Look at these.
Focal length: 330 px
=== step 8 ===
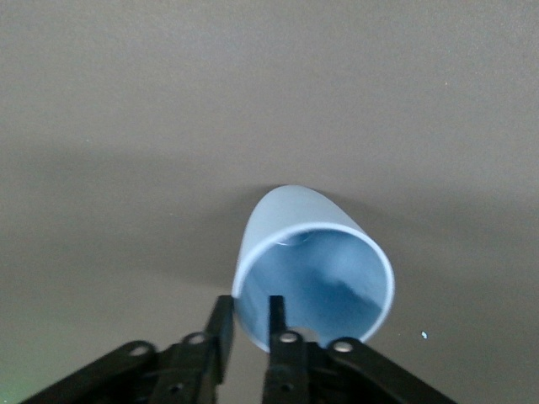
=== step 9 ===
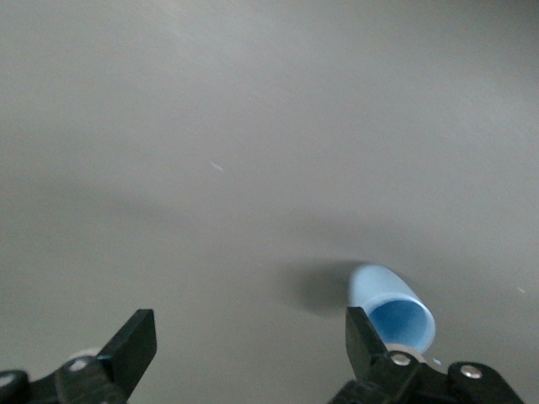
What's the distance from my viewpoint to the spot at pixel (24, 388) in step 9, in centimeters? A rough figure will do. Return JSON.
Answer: {"answer_cm": 10}
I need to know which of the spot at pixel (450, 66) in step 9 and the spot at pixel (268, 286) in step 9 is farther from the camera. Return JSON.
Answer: {"answer": "spot at pixel (268, 286) in step 9"}
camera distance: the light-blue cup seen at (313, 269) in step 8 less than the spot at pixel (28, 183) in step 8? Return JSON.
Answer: {"answer": true}
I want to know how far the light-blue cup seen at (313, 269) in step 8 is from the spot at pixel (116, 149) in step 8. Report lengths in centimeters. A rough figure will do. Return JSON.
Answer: {"answer_cm": 18}
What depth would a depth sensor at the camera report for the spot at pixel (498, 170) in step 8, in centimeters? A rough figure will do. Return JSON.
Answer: {"answer_cm": 24}
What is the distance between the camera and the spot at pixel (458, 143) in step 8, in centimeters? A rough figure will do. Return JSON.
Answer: {"answer_cm": 23}
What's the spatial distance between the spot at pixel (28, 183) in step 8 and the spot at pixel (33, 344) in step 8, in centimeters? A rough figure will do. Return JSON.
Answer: {"answer_cm": 17}
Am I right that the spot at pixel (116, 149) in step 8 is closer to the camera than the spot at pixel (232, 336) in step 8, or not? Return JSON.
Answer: {"answer": false}
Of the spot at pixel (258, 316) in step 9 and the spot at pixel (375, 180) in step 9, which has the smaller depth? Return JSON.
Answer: {"answer": "spot at pixel (375, 180) in step 9"}
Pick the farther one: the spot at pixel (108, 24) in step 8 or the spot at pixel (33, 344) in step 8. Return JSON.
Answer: {"answer": "spot at pixel (33, 344) in step 8"}
